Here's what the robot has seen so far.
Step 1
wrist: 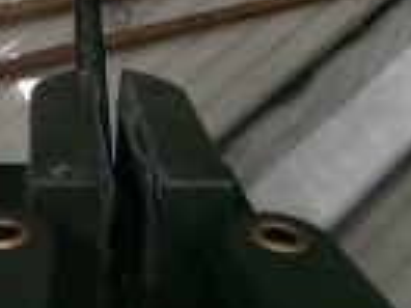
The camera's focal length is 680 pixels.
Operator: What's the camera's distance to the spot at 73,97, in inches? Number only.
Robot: 3.7
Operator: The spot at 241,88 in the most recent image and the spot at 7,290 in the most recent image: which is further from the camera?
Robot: spot at 241,88 in the most recent image
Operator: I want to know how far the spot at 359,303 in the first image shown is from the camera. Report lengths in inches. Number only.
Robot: 2.6
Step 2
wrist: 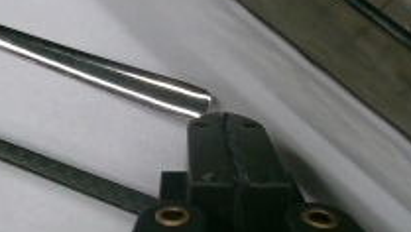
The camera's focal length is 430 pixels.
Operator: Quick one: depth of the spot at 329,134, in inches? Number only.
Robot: 4.6
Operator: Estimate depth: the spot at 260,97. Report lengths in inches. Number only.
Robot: 4.7
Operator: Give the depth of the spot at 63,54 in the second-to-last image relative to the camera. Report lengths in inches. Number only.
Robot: 9.2
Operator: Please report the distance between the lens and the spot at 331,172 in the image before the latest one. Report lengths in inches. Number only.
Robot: 9.1
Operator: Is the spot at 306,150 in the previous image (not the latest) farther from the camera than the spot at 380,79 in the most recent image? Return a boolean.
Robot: True
